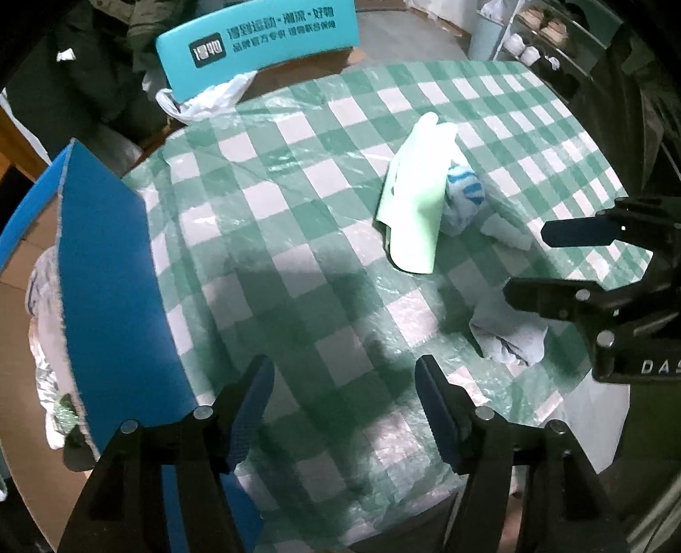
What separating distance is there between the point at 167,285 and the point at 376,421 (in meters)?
0.190

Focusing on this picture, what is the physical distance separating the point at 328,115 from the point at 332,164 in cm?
6.4

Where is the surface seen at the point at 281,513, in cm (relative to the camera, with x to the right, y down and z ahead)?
(-4.4, 17.3, 13.9)

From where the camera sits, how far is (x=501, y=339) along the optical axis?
0.520ft

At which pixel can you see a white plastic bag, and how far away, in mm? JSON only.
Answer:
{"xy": [207, 98], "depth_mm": 329}

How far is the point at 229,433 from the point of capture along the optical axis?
65 mm

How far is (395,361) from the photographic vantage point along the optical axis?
0.185m

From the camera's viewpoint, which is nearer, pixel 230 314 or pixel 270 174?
pixel 230 314

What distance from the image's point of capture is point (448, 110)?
10.29 inches

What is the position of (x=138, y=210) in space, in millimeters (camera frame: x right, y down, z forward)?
(-184, -62, 193)

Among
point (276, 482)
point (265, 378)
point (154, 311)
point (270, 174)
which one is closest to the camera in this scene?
point (265, 378)

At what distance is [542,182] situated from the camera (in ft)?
0.808

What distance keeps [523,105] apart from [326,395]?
1.480 ft

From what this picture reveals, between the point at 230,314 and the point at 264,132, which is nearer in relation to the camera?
the point at 230,314

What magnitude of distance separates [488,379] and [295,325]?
0.152 meters

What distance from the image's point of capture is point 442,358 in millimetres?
186

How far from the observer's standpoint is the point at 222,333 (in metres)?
0.172

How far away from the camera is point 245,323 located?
17.8 centimetres
